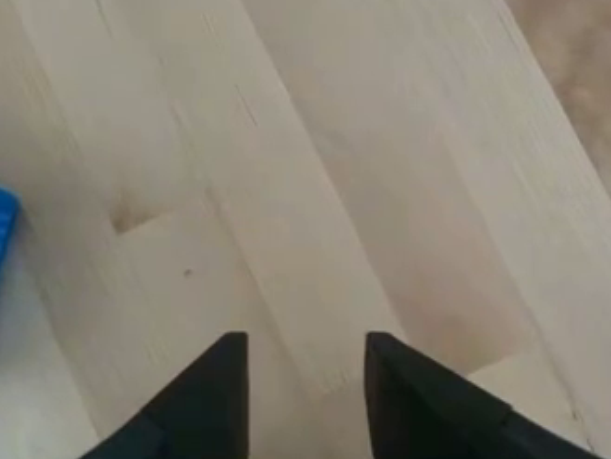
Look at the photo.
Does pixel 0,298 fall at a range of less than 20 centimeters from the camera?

no

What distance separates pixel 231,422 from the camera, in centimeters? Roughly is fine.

7 centimeters

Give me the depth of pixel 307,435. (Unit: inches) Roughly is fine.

10 inches

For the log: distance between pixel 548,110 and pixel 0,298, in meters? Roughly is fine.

0.25 meters

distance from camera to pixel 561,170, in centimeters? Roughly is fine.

25 centimeters

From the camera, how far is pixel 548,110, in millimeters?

249 millimeters

